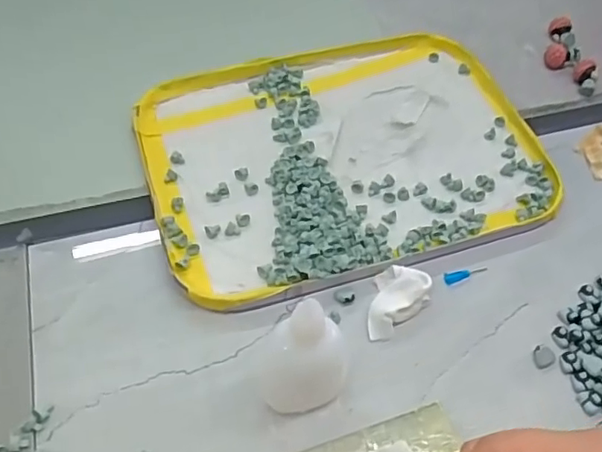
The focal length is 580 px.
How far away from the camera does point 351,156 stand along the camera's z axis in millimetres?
420

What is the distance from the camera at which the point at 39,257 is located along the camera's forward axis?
14.58 inches

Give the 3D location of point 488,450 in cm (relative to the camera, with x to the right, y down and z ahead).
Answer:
(6.9, 8.2, 21.1)

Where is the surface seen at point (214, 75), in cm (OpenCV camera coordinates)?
(-6.7, -11.8, 46.2)

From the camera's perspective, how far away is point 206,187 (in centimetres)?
40.0

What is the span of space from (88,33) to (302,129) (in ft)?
0.966

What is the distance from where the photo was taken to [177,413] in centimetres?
31.2

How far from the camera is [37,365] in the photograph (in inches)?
12.89

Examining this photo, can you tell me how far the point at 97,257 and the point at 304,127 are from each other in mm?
172

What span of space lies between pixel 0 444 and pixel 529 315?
0.975 feet

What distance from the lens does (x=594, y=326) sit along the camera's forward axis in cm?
33.0

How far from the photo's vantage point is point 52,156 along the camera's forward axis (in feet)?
1.754

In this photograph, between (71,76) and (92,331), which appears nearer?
(92,331)

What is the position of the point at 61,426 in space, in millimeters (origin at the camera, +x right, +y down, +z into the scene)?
(-122, 103, 308)

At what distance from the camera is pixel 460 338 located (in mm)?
337

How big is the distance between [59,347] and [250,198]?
0.145 metres

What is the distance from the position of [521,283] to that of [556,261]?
0.105 ft

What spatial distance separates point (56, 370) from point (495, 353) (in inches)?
9.63

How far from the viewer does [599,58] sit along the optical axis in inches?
19.35

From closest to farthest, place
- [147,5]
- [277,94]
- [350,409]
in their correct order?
1. [350,409]
2. [277,94]
3. [147,5]

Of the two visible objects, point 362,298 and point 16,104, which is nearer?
point 362,298

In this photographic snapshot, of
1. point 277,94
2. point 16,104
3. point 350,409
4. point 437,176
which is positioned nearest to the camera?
point 350,409

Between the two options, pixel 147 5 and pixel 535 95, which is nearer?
pixel 535 95
